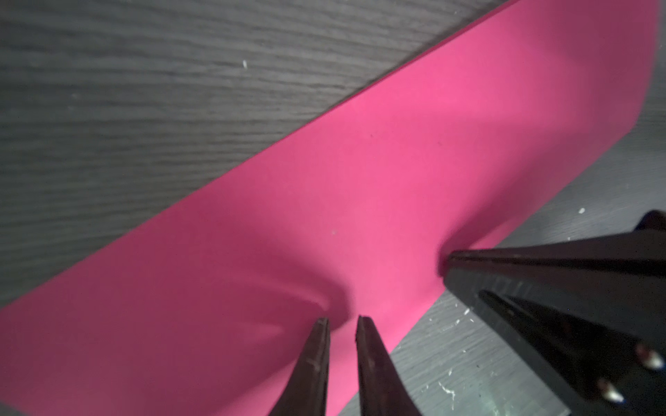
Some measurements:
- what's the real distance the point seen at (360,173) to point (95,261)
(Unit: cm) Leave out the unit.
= 7.9
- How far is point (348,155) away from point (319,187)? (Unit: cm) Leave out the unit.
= 1.5
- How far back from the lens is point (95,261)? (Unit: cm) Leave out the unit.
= 6.0
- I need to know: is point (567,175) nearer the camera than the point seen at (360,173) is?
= No
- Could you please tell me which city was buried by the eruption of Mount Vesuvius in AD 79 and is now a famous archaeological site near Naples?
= The city was Pompeii.
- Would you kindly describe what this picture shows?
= A close-up view shows a smooth, bright pink strip of material lying diagonally across a dark grey surface, with dark gripper fingers reaching in from the bottom and right.
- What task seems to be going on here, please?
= Handling a flat strip of pink material
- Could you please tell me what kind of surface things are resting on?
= They are resting on a dark grey surface with a streaky, wood-grain look.
